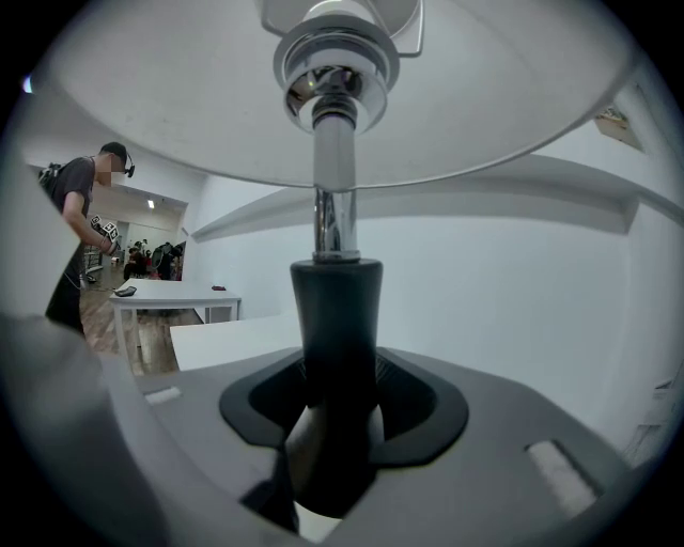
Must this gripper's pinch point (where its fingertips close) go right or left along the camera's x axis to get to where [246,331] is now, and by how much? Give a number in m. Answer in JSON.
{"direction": "left", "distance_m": 0.422}

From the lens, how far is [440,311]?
0.496 meters

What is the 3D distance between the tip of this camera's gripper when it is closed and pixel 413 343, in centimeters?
54.3

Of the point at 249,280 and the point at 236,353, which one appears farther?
the point at 249,280

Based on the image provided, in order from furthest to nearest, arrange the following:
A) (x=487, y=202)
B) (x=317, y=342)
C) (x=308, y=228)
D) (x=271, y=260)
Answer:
(x=271, y=260), (x=308, y=228), (x=487, y=202), (x=317, y=342)

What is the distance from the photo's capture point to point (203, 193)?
2.201 m

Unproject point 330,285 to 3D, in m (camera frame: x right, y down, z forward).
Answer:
(-0.006, 0.008, 0.072)

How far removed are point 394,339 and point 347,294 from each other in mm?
588

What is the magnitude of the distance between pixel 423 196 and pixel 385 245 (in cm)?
24.2

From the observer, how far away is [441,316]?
19.37 inches

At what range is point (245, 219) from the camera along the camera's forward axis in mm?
1307

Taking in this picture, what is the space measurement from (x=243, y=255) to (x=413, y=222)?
4.361 feet

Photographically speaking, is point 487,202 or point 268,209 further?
point 268,209

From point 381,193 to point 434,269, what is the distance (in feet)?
1.237

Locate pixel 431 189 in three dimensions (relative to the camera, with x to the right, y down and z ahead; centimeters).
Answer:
(32.7, -30.1, 53.1)

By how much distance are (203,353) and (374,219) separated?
78.5 centimetres

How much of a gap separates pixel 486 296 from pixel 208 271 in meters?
2.666

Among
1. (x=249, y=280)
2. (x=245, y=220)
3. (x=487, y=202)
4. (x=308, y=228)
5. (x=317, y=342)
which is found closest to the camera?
(x=317, y=342)

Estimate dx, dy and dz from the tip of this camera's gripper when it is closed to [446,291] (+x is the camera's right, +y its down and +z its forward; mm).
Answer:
(352, 22, 386)

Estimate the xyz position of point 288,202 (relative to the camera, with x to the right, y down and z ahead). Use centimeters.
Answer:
(-35.4, -41.8, 93.6)

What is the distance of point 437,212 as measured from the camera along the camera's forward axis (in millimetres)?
519

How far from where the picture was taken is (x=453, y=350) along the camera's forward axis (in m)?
0.457

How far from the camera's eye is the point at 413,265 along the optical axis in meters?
0.558

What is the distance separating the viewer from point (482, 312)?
423mm

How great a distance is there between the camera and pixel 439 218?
0.515m

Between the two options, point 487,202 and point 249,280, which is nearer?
point 487,202

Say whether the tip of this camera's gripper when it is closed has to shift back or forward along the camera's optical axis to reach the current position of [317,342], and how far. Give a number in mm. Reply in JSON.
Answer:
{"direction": "back", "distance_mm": 29}
